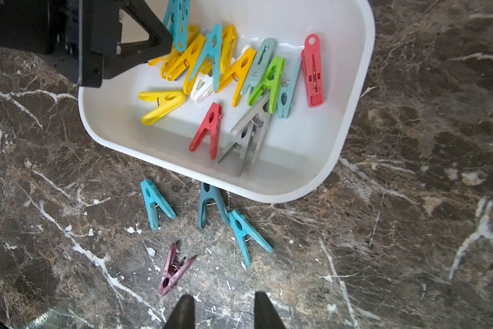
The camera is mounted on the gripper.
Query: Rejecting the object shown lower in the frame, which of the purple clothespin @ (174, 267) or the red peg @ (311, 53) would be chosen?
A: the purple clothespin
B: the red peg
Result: B
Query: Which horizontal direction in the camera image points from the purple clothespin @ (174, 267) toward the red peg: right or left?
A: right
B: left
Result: A
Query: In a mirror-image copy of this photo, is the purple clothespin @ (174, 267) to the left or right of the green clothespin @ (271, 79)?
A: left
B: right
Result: B
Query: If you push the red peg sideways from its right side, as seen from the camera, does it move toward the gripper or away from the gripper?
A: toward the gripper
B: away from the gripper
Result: A
